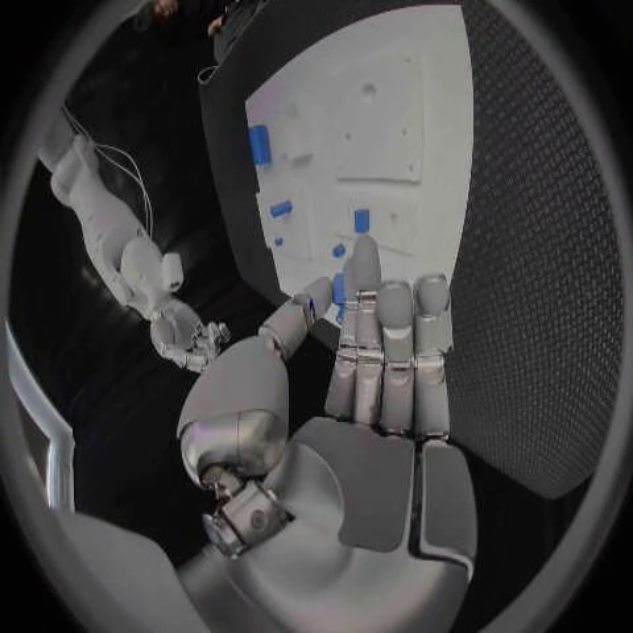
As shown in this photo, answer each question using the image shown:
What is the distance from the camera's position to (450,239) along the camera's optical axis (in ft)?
0.494

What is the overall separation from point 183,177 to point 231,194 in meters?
0.304

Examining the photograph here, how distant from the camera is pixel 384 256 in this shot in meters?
0.213

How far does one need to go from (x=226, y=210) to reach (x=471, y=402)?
2.396ft

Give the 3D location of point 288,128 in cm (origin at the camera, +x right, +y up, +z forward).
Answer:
(-4.7, 22.9, 21.0)

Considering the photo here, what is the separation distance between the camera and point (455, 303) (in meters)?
0.177

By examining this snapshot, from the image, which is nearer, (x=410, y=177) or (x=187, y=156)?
(x=410, y=177)

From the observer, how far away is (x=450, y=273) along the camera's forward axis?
16.5 centimetres

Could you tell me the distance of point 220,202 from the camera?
0.512 meters

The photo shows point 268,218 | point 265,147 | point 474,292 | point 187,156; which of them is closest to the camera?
point 474,292

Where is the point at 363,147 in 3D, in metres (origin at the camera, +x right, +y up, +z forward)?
(0.050, 0.153, 0.162)

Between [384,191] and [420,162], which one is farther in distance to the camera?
[384,191]

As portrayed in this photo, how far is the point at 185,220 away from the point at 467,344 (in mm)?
935

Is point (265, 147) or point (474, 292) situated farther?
point (265, 147)

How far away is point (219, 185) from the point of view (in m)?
0.468

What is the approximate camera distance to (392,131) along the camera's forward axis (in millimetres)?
133

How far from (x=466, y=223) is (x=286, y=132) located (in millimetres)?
263

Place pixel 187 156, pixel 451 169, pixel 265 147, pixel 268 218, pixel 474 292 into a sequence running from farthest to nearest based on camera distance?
pixel 187 156
pixel 268 218
pixel 265 147
pixel 474 292
pixel 451 169

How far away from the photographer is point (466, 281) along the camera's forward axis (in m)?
0.157

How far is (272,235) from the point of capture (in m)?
0.355

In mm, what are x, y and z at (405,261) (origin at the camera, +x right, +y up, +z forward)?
(105, 54, 198)

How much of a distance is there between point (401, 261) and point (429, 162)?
3.86 inches

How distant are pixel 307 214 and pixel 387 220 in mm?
135
